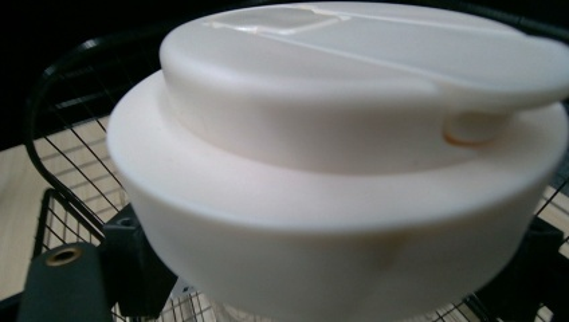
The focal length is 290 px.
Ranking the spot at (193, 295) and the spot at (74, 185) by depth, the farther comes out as the spot at (74, 185).
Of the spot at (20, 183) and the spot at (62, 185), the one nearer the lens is the spot at (62, 185).
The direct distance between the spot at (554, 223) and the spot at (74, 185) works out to 43.6cm.
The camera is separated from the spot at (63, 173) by 31.7cm.
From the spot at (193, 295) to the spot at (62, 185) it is 11.4cm.
